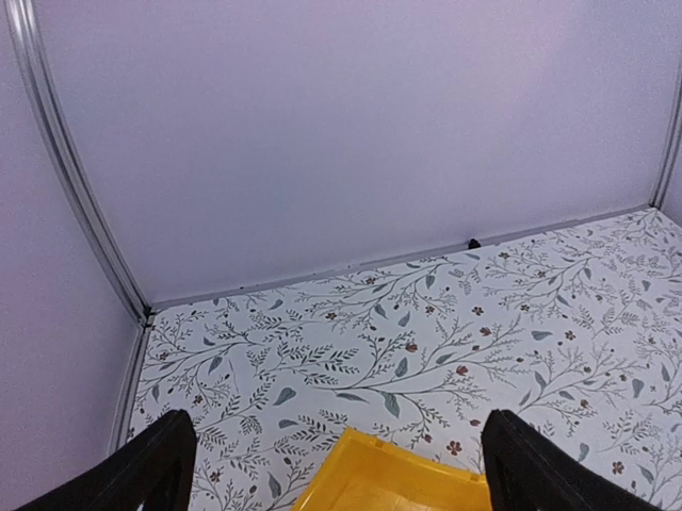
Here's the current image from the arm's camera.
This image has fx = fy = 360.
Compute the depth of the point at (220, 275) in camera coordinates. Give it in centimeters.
~59.7 cm

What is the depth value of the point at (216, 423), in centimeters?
~39.2 cm

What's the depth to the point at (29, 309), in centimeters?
~32.5 cm

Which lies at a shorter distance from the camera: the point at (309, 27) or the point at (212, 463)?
the point at (212, 463)

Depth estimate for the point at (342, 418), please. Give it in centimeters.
~38.6 cm

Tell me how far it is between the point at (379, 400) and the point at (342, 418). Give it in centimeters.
~4.9 cm

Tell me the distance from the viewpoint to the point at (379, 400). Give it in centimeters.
~40.1 cm

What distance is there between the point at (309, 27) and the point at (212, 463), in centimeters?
~54.2 cm

